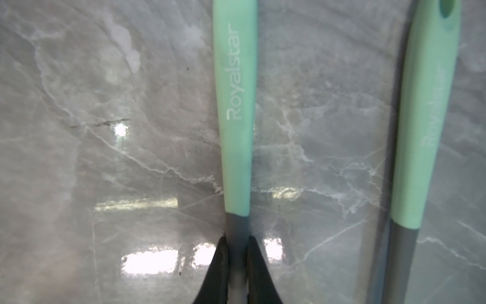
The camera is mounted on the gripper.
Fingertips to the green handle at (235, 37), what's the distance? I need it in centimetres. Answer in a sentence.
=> Right now, the green handle at (235, 37) is 9.6 centimetres from the gripper tips.
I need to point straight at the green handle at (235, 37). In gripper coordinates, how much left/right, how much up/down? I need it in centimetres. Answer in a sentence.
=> The gripper should go 0.2 centimetres to the left and 9.5 centimetres up.
